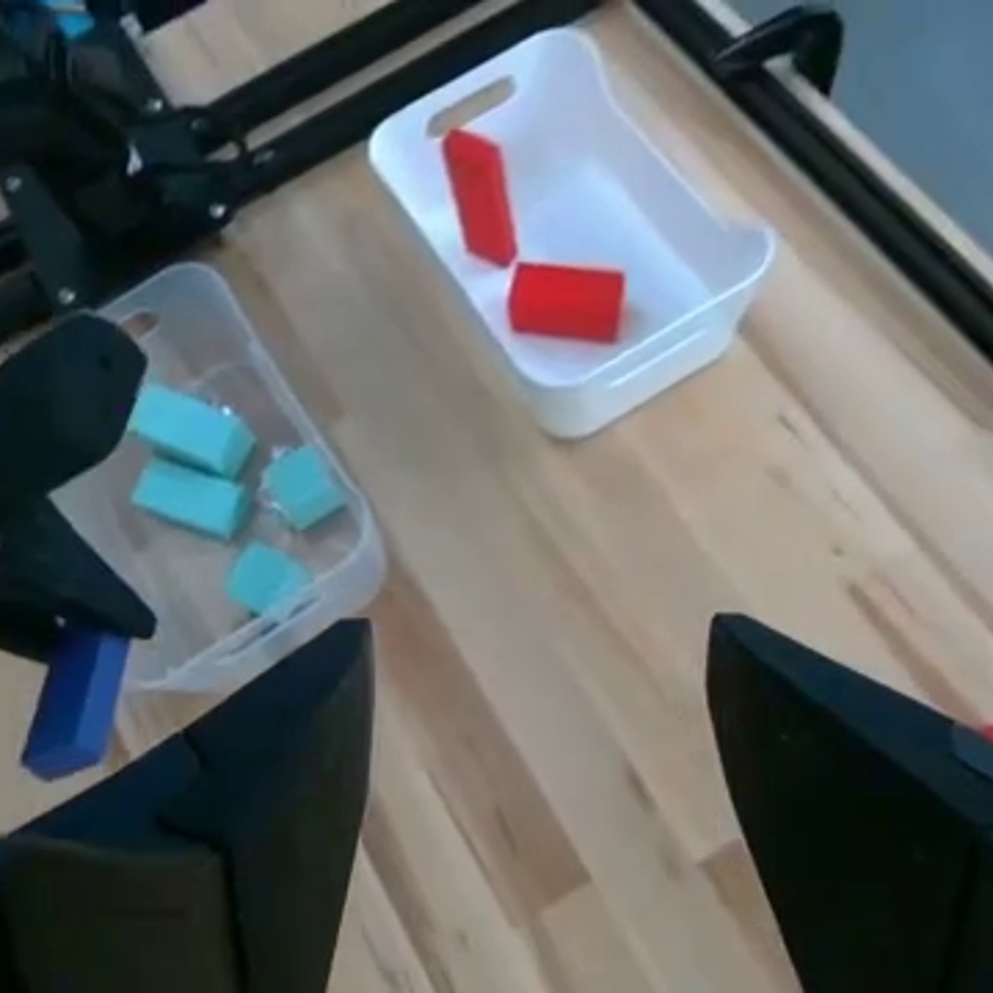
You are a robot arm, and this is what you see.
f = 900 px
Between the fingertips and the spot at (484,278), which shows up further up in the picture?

the spot at (484,278)

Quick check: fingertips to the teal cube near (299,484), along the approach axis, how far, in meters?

around 0.346 m

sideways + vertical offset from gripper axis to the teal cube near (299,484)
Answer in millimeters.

left by 99 mm, then down by 101 mm

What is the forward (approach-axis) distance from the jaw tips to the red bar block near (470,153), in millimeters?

around 394 mm

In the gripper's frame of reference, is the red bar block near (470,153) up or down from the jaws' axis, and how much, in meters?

up by 0.061 m

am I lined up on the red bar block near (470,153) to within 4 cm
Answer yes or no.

no

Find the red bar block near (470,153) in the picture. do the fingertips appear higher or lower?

lower

